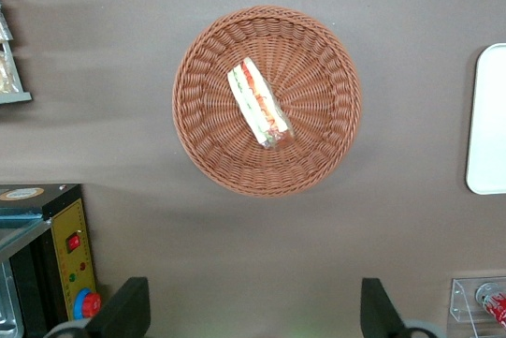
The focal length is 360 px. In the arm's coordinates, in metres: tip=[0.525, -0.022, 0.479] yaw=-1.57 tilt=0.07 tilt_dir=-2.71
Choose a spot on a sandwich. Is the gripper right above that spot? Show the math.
Sandwich: at (258, 106)
Going straight down, the gripper lands at: (266, 147)
Error right in the image ≈ -0.011 m
Error up in the image ≈ 0.055 m
Image right, in the arm's axes = (cos(yaw), sin(yaw)) = (cos(-1.57), sin(-1.57)) = (0.001, -1.000)
Image up, in the arm's axes = (-sin(yaw), cos(yaw)) = (1.000, 0.001)
Move = error right × image right + error up × image up = -0.011 × (0.001, -1.000) + 0.055 × (1.000, 0.001) = (0.055, 0.011) m
Target = tip + move = (0.525, -0.022) + (0.055, 0.011) = (0.580, -0.011) m
Length of the move = √(0.055² + 0.011²) = 0.056 m
Lined up (within 0.02 m)? 0.056 ≥ 0.02, so no
